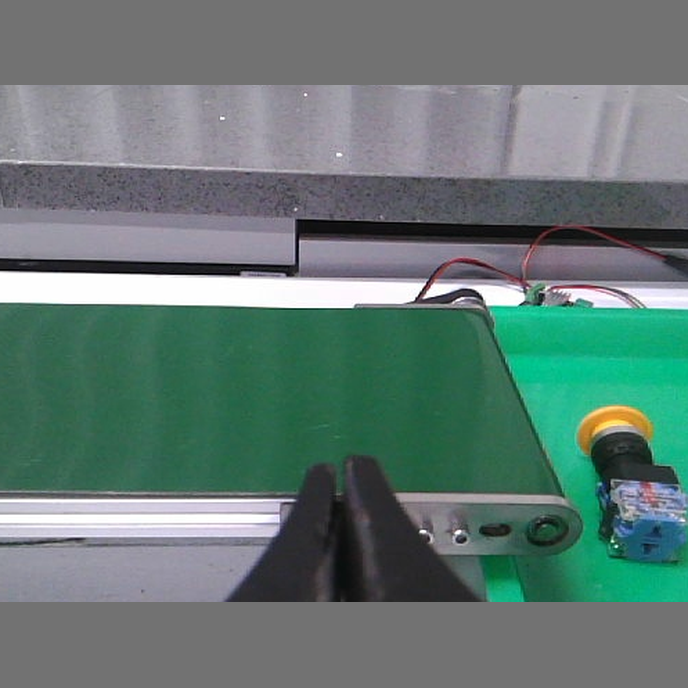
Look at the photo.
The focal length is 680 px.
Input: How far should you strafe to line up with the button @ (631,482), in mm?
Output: right 135 mm
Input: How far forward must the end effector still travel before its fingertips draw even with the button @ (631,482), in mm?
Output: about 181 mm
